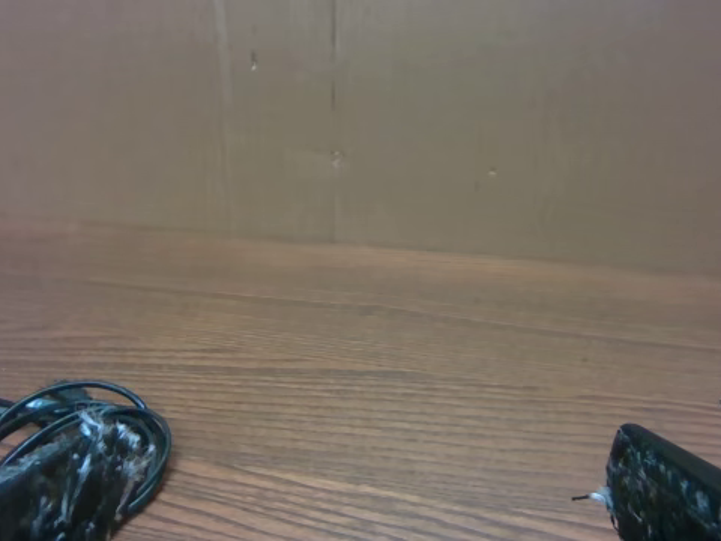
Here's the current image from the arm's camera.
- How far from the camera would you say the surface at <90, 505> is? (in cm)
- around 8.3 cm
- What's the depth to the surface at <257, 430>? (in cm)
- around 34.7 cm
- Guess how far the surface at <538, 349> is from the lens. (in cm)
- around 42.7 cm
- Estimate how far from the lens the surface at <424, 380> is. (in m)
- around 0.392 m
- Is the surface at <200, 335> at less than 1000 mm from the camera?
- yes
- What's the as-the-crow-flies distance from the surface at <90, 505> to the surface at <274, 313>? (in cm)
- around 40.6 cm
